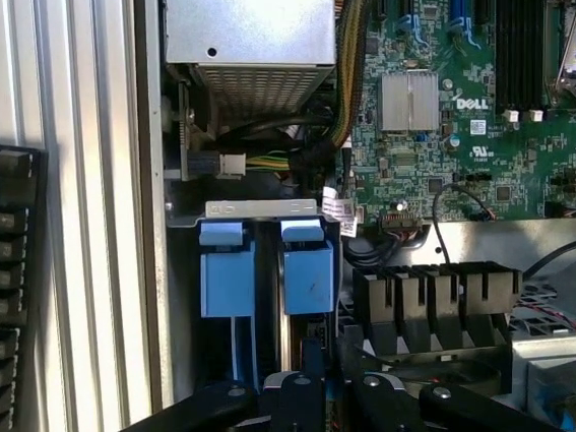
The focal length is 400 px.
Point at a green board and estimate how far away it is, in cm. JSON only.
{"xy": [521, 155], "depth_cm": 31.5}
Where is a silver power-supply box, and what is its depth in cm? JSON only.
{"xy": [250, 9], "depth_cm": 14.4}
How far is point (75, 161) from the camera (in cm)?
29.7
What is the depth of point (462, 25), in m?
0.29
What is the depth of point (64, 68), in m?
0.29
